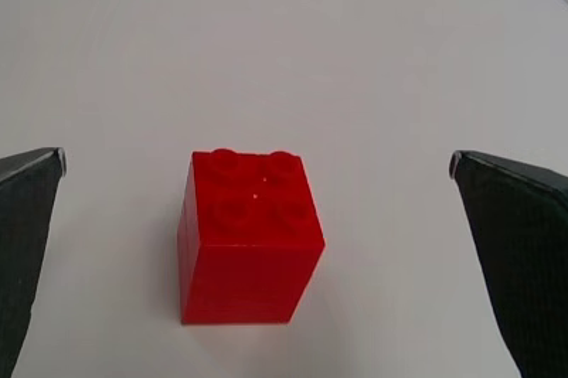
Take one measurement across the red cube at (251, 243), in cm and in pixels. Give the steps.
Real span: about 4.7 cm
Endpoints: (249, 154), (253, 324)
Apparent span = sqrt((253 - 249)^2 + (324 - 154)^2) = 170 px
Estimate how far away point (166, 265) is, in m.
0.167
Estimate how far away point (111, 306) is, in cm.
15.4
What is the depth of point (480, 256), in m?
0.091
